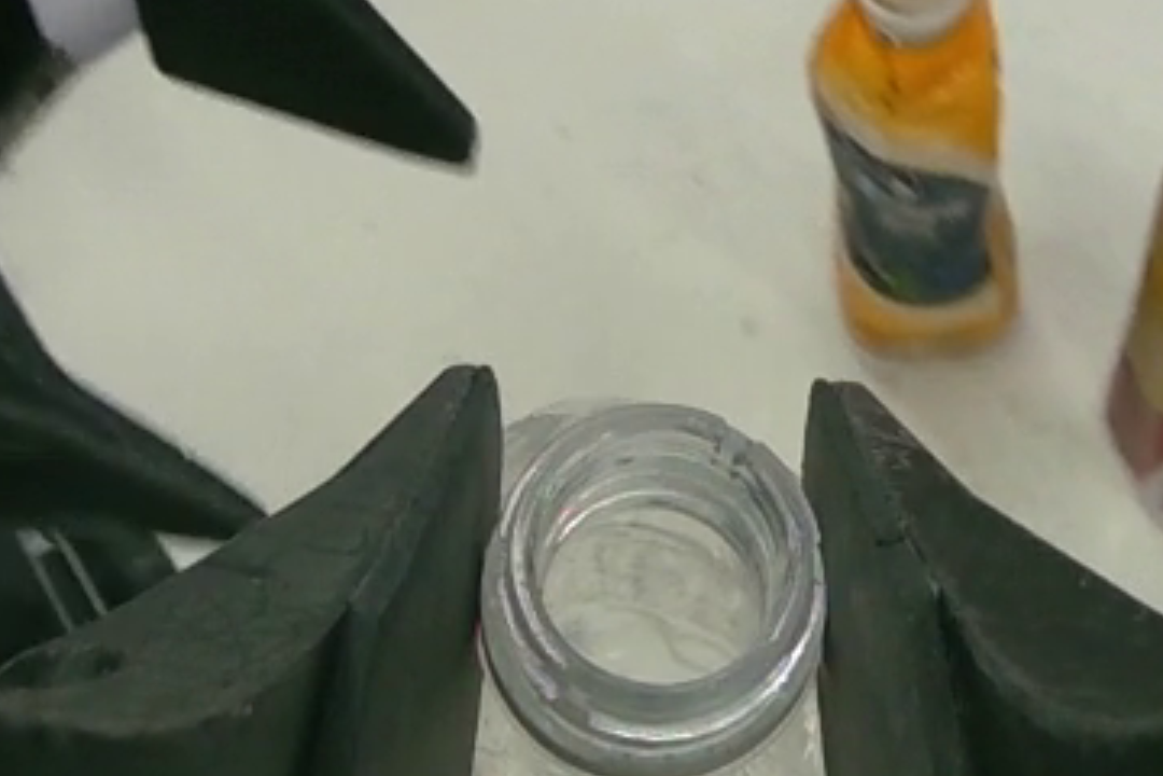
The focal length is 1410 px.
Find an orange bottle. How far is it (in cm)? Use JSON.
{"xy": [902, 59], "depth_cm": 39.3}
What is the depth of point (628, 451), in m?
0.152
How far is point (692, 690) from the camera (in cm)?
13.5
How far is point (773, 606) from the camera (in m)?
0.142
